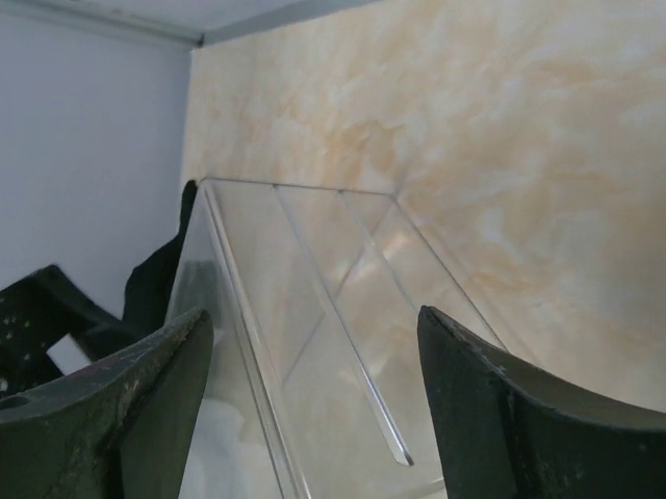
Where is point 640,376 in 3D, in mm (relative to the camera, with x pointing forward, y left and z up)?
(134, -92, -38)

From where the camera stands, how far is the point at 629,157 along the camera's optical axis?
0.451 feet

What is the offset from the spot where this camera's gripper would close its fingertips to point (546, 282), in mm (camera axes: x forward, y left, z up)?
(12, -82, 10)

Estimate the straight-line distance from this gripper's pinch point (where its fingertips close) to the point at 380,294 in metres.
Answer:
0.10

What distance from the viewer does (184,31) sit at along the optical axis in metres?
0.58

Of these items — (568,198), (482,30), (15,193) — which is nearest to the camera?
(568,198)

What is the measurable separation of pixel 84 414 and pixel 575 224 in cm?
15.0

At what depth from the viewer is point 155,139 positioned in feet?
2.15

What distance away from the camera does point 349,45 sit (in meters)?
0.27

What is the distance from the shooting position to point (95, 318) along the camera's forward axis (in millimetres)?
305

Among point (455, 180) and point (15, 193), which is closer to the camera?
point (455, 180)

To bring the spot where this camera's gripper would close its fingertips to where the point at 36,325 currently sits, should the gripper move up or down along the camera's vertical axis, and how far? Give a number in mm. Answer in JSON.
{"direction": "down", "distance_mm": 30}

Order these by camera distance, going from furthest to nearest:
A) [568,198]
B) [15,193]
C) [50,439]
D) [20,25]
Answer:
[15,193] → [20,25] → [568,198] → [50,439]

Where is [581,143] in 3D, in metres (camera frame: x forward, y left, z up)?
(0.150, -0.083, 0.035)

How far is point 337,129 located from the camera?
281 mm

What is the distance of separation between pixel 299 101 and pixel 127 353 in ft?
0.86

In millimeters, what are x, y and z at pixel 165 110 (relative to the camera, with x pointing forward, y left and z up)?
(649, 243, 202)

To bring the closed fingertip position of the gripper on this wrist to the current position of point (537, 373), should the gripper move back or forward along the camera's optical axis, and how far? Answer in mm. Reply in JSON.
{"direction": "back", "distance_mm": 58}

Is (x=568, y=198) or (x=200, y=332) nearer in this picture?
(x=200, y=332)

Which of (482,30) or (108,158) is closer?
(482,30)

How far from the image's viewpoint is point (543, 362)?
0.16 m

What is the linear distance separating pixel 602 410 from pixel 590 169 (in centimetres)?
10.3

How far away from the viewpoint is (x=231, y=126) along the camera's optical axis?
45.5 cm

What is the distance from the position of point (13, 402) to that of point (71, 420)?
1.6 centimetres

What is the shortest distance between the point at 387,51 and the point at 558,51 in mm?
101

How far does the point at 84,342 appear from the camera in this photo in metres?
0.31

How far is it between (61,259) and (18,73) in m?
0.25
